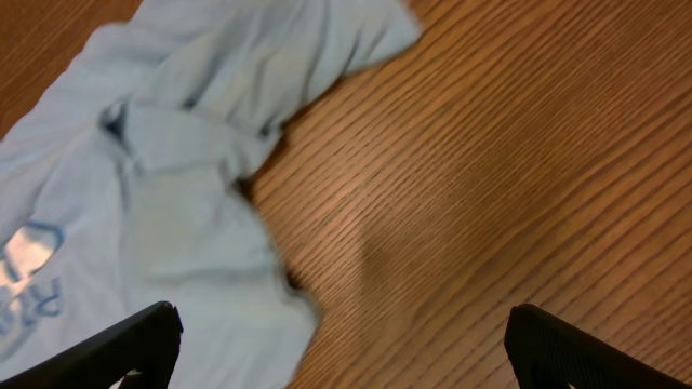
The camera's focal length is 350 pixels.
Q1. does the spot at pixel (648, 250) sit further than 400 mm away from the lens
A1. No

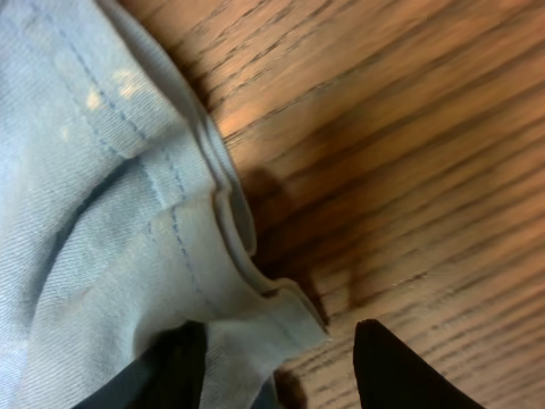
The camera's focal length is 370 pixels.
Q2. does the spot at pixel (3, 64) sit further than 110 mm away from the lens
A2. No

